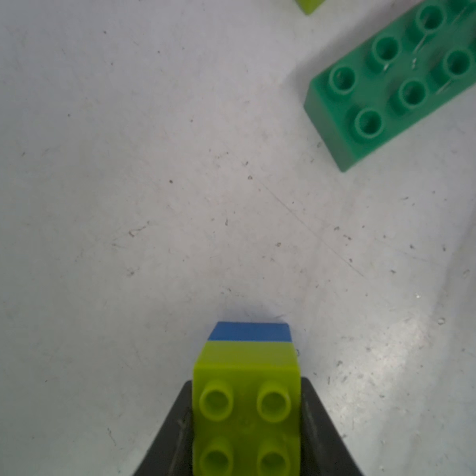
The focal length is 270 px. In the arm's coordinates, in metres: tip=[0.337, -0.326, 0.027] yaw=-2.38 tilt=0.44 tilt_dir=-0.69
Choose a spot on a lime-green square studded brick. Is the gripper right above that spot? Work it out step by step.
Lime-green square studded brick: pixel (246, 379)
Going straight down, the gripper lands at: (245, 390)
Error right in the picture ≈ 0.002 m
Error up in the picture ≈ 0.016 m
Picture right, in the arm's axes = (cos(yaw), sin(yaw)) = (cos(-2.38), sin(-2.38)) = (-0.724, -0.690)
Picture up, in the arm's axes = (-sin(yaw), cos(yaw)) = (0.690, -0.724)
Move = error right × picture right + error up × picture up = 0.002 × (-0.724, -0.690) + 0.016 × (0.690, -0.724) = (0.010, -0.013) m
Target = tip + move = (0.337, -0.326) + (0.010, -0.013) = (0.347, -0.339) m
Distance to move = √(0.010² + (-0.013)²) = 0.016 m
Lined up (within 0.02 m)? 0.016 < 0.02, so yes
